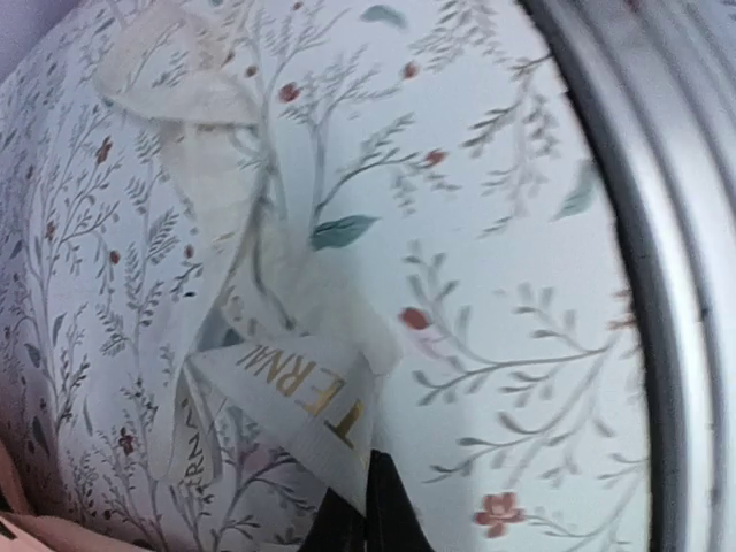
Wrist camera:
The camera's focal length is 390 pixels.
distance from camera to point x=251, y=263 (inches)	6.3
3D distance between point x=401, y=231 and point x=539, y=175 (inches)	2.2
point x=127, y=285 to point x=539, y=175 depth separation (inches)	2.0
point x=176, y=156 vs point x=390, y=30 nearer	point x=390, y=30
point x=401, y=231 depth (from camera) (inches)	5.6
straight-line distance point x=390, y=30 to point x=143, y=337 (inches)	7.5
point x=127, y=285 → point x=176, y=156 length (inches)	2.9
